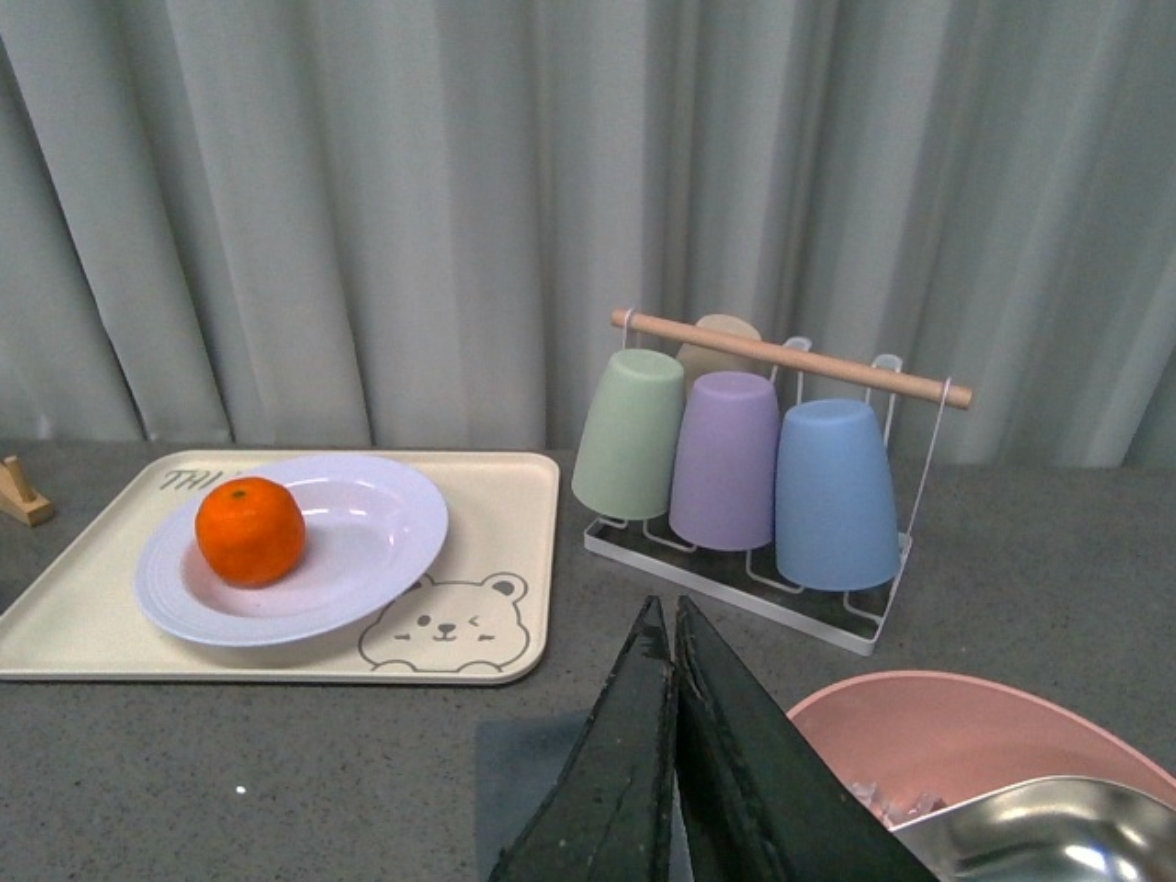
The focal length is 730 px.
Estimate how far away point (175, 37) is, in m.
0.53
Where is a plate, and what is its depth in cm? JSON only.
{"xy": [366, 552], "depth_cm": 58.4}
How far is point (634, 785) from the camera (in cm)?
6.6
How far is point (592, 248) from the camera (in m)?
0.64
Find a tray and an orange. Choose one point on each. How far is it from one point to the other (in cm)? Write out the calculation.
Tray: pixel (497, 634), depth: about 50.8 cm
Orange: pixel (252, 531), depth: about 51.3 cm
Gap across the image: about 18.7 cm
Depth gap = 51.3 - 50.8 = 0.5 cm
Distance = sqrt(gap across the image^2 + depth gap^2) = sqrt(18.7^2 + 0.5^2) = 18.7 cm
